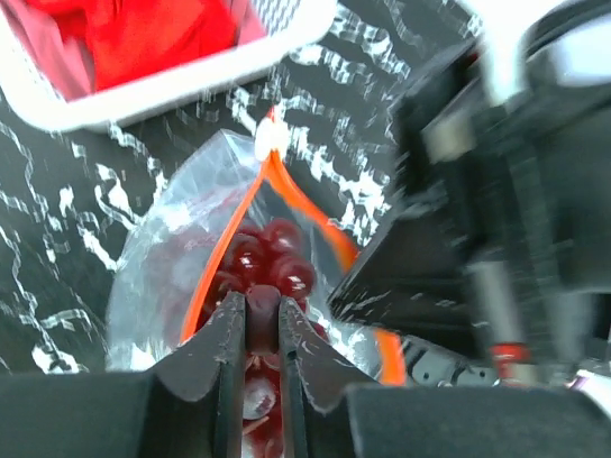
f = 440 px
Q1. need width of the red fruit seen at (281, 237)
Answer in centimeters. Answer in JSON.
A1. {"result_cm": 1.8}

Q2. At what distance from the camera does the red fruit seen at (281, 237) appear (centimeters)? Answer in JSON.
A2. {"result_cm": 18.9}

